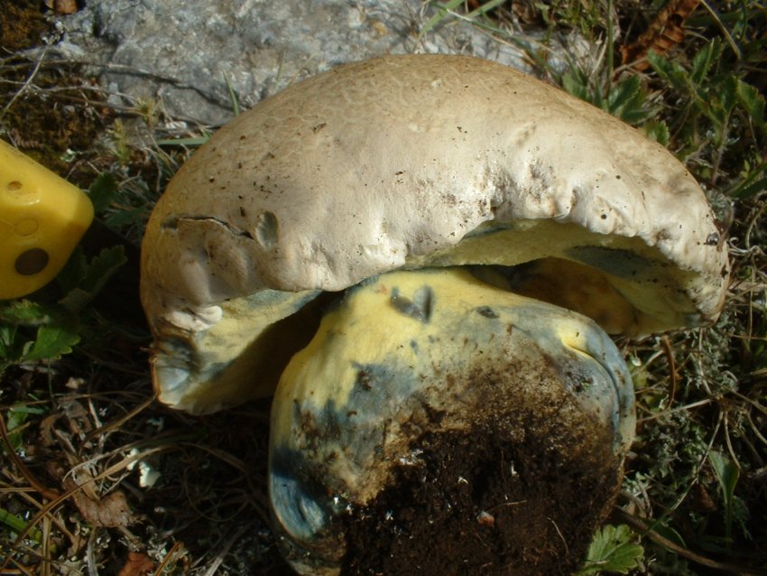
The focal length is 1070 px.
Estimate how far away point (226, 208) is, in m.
0.127
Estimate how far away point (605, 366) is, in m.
0.145
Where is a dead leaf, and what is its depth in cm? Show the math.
Pixel: (102, 506)
Edges: (64, 487), (135, 522)
Apparent span = sqrt((135 - 64)**2 + (522 - 487)**2) = 79 px
Real span ~ 1.3 cm
Depth = focal length * real span / apparent span = 1070 * 1.3 / 79 = 17.6 cm
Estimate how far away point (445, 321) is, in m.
0.142
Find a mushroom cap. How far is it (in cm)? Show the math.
Pixel: (416, 209)
Edges: (145, 245), (691, 181)
Apparent span = sqrt((691 - 145)**2 + (245 - 181)**2) = 550 px
Real span ~ 6.6 cm
Depth = focal length * real span / apparent span = 1070 * 6.6 / 550 = 12.8 cm
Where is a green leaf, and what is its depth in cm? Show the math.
Pixel: (725, 485)
Edges: (721, 453), (731, 535)
Apparent span = sqrt((731 - 721)**2 + (535 - 453)**2) = 83 px
Real span ~ 1.3 cm
Depth = focal length * real span / apparent span = 1070 * 1.3 / 83 = 16.8 cm
